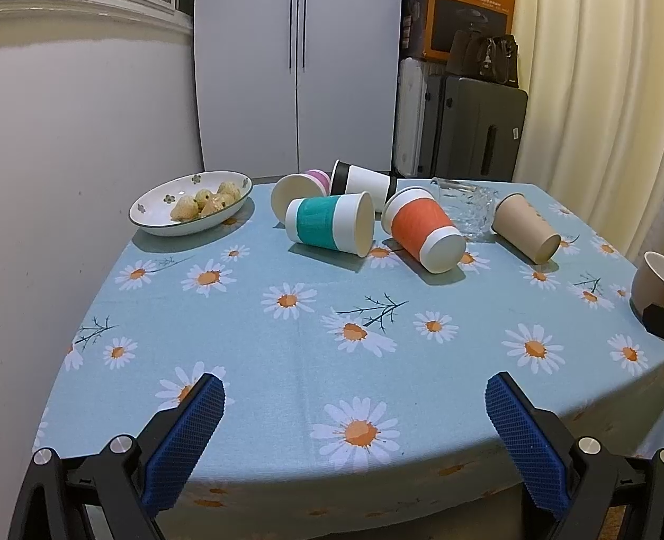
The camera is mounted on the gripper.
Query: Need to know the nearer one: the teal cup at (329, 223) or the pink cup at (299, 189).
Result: the teal cup
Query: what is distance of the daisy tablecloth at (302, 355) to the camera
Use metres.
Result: 0.266 metres
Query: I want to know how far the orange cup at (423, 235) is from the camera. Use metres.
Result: 0.337 metres
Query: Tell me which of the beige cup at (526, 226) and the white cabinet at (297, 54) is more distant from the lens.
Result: the white cabinet
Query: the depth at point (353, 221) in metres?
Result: 0.339 metres
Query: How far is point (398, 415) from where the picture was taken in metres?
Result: 0.217 metres
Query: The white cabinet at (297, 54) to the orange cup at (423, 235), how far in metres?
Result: 1.414 metres
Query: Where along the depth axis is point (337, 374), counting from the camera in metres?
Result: 0.250 metres
